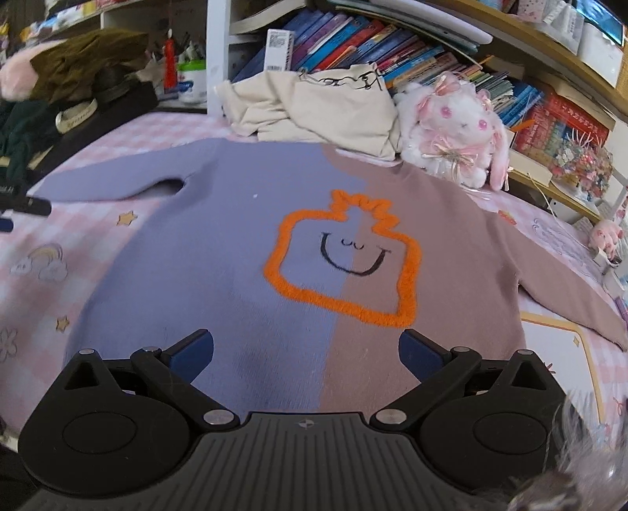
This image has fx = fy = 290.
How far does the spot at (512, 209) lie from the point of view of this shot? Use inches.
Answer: Approximately 16.5 in.
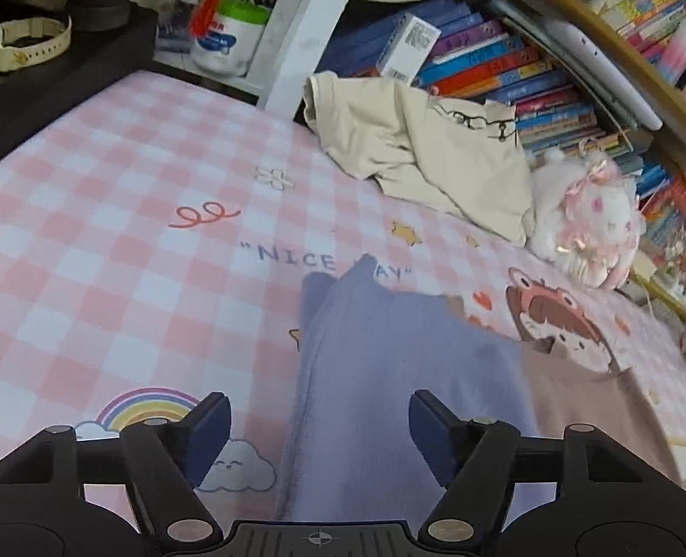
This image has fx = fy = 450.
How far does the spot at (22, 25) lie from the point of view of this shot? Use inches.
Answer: Approximately 12.1 in.
